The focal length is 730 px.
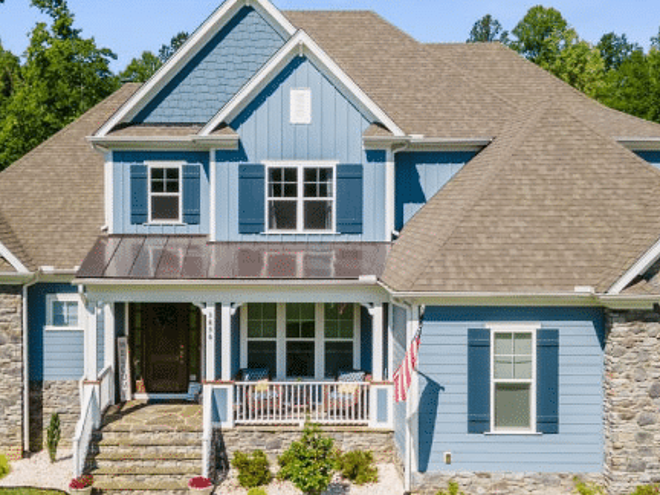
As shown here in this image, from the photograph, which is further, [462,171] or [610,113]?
[610,113]

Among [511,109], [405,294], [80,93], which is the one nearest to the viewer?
[405,294]

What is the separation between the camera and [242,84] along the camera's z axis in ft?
60.1

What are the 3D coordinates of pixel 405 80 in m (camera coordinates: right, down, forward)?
(2.06, -4.55, 20.31)

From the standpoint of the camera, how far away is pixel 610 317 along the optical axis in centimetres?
1310

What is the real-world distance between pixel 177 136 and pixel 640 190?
1027 centimetres

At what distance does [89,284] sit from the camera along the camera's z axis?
15502 millimetres

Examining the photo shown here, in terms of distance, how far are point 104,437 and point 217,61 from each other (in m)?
9.40

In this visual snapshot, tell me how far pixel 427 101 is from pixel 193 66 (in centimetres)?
605

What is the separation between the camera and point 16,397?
16.4 meters

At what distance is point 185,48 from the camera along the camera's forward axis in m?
17.9

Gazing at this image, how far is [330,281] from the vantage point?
1544cm

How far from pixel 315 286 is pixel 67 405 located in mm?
6685

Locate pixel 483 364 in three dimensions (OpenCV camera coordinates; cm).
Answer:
(282, 215, 1341)

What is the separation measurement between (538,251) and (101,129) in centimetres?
1050

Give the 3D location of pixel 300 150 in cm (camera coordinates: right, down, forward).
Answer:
(-69, -224, 1716)

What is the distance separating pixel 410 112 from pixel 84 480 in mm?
11615

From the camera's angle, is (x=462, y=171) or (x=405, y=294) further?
(x=462, y=171)

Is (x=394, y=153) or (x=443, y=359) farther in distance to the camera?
(x=394, y=153)

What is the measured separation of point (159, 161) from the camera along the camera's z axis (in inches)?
700

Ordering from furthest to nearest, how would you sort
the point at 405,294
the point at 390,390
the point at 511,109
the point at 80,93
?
the point at 80,93, the point at 511,109, the point at 390,390, the point at 405,294

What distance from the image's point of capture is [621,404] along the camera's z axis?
13.0 meters

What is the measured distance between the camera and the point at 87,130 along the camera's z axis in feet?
69.4
